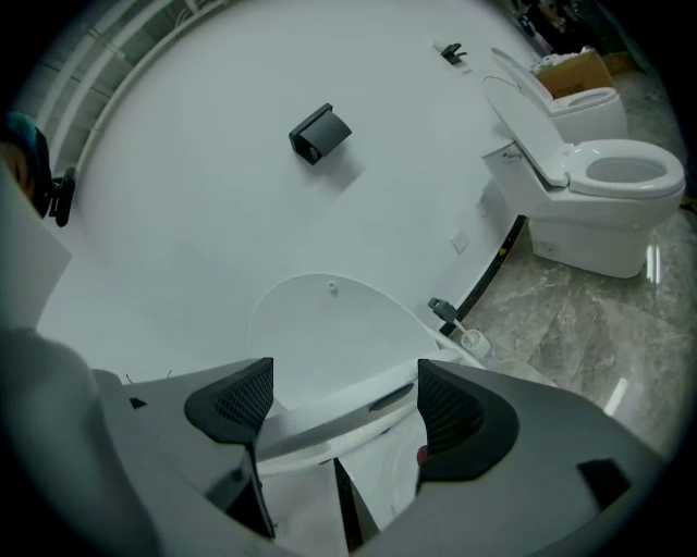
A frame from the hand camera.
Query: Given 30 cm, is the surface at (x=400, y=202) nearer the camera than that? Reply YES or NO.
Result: NO.
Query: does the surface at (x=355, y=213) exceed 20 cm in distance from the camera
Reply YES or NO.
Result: YES.
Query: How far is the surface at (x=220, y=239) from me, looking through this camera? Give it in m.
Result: 0.494 m.
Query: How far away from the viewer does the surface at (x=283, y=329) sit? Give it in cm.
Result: 31.2 cm.
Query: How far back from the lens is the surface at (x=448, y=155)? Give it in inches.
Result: 21.3 in.
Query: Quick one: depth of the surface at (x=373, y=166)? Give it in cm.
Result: 52.0 cm.
